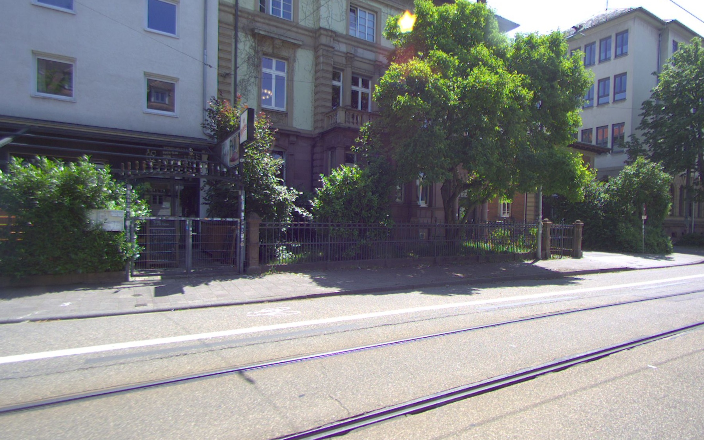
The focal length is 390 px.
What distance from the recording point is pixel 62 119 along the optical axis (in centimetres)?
1297

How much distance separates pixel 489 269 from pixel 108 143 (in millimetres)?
12346

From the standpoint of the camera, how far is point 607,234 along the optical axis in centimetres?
2340

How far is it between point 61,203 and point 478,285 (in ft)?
31.4

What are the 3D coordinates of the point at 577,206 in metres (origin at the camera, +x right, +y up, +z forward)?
(14.35, 0.84, 24.55)

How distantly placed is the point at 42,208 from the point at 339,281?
21.3ft

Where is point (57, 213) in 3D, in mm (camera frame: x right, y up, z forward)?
(-6069, 121, 7976)

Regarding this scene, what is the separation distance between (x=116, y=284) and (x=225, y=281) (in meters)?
2.29

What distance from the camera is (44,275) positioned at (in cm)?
816

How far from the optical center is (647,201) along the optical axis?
2361cm

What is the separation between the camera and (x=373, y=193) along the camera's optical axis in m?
12.3

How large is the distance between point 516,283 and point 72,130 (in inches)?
566

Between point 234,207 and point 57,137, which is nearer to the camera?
point 234,207

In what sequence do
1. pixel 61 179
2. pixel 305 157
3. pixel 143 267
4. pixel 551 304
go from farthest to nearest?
pixel 305 157 > pixel 143 267 > pixel 61 179 > pixel 551 304

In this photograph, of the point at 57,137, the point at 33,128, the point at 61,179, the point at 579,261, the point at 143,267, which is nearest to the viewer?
the point at 61,179

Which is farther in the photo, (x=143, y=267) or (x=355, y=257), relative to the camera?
(x=355, y=257)

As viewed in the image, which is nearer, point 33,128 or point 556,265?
point 33,128

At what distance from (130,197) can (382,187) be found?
7.32m

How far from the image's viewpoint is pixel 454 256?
47.4 feet

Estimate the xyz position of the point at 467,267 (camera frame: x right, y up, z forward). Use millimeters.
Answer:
(3795, -1520, 12702)

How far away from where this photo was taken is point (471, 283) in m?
10.4

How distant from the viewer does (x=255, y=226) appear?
34.9 feet

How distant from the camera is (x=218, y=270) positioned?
10018 mm
